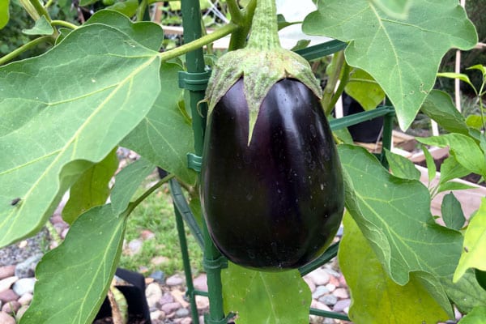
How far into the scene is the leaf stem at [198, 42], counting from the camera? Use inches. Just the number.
21.5
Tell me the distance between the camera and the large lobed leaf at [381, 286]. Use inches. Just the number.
27.8
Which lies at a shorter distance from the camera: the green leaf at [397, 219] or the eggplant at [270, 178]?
eggplant
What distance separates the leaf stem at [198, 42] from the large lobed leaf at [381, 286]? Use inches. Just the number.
11.9
